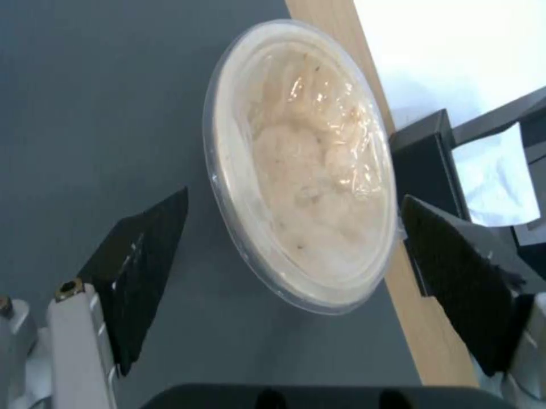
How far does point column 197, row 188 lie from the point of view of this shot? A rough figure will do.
19 cm.
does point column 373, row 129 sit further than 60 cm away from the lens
No.
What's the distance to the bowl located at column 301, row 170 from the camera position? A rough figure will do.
24 cm.
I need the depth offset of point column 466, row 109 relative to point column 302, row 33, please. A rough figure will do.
27 cm.
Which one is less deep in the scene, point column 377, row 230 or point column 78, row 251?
Point column 78, row 251.
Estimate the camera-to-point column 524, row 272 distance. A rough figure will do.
8 cm.
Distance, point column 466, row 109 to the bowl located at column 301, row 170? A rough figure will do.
40 cm.
